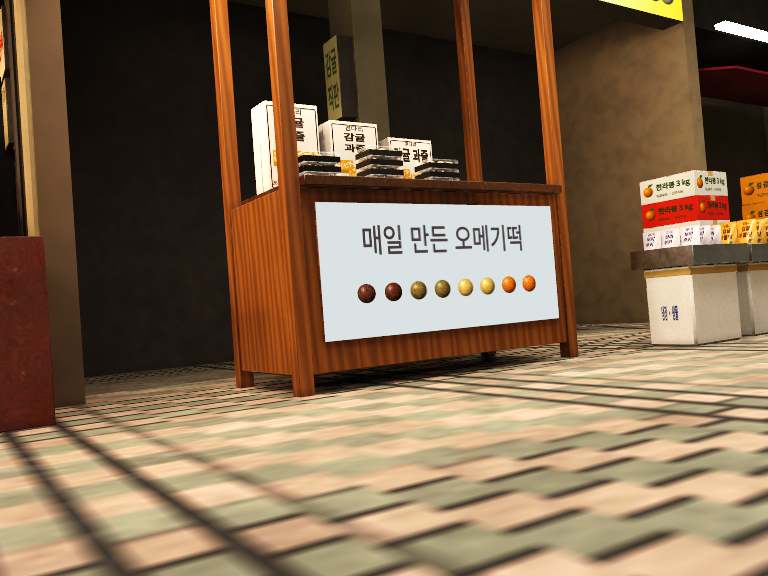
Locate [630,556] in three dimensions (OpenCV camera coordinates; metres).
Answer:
(0.301, 0.328, 0.866)

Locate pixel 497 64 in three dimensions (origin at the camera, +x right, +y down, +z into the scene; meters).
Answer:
(1.107, -2.181, 6.926)

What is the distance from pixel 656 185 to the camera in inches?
187.12

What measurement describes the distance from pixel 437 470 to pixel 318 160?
182.5 centimetres

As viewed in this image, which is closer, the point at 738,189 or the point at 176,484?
the point at 176,484

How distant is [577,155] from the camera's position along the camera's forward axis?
6936 mm

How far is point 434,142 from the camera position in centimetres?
644.8

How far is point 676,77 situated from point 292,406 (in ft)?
16.369

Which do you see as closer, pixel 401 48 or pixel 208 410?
pixel 208 410

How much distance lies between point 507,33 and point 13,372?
17.942 feet

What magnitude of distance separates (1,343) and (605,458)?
6.576 feet

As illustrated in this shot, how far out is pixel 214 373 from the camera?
4.247 m

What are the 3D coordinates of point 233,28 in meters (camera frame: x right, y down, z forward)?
(-1.158, -1.996, 5.461)

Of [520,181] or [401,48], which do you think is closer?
[401,48]

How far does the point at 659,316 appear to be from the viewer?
3810 millimetres

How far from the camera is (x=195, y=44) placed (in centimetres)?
529.0

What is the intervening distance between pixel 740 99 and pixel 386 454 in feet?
26.722

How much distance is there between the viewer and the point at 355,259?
289.2 centimetres

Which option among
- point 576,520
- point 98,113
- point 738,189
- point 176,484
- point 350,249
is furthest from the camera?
point 738,189

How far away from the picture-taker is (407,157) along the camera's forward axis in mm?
3495

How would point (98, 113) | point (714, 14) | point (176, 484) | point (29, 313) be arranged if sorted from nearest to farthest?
1. point (176, 484)
2. point (29, 313)
3. point (98, 113)
4. point (714, 14)

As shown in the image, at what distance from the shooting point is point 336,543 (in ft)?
3.268

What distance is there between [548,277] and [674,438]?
6.601 feet
